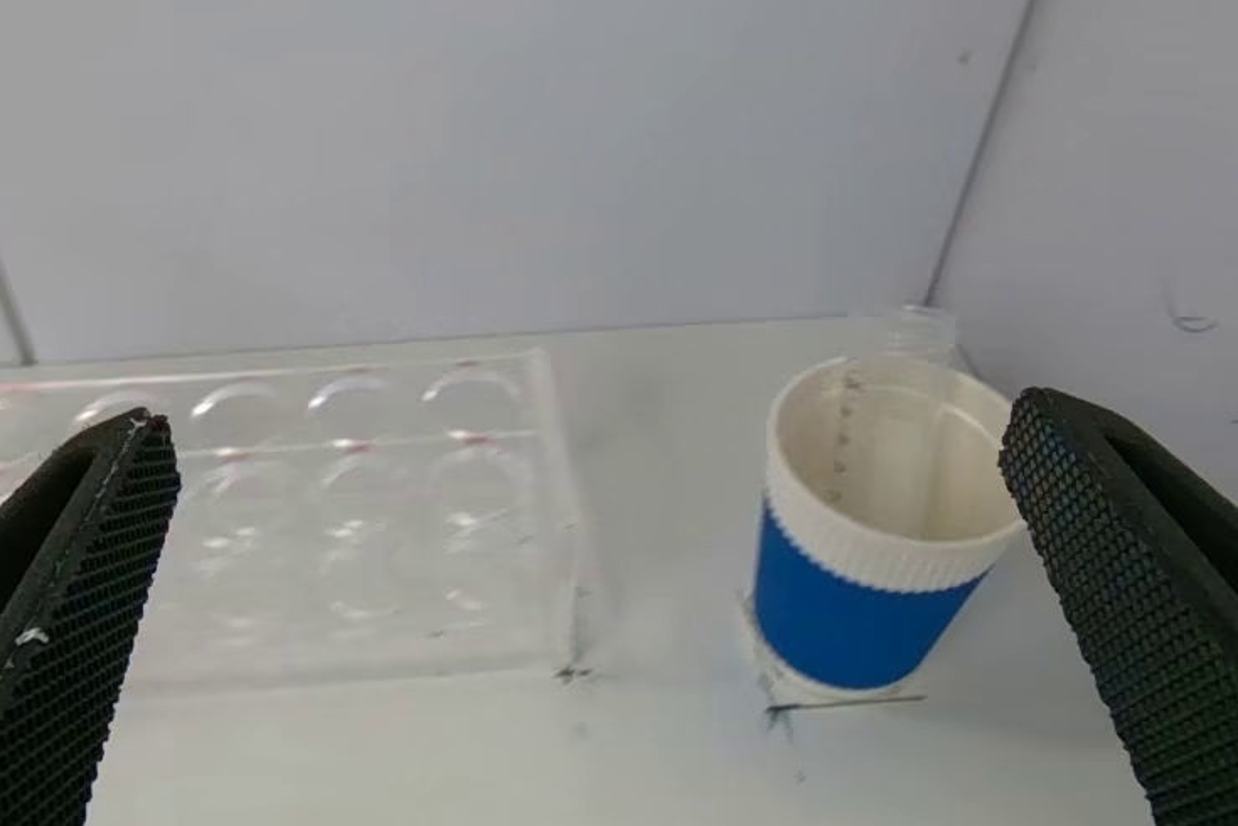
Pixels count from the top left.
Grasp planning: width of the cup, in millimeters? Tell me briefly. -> About 66 millimetres, judging by the image.
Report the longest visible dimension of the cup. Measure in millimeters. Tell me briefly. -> It's about 106 millimetres long.
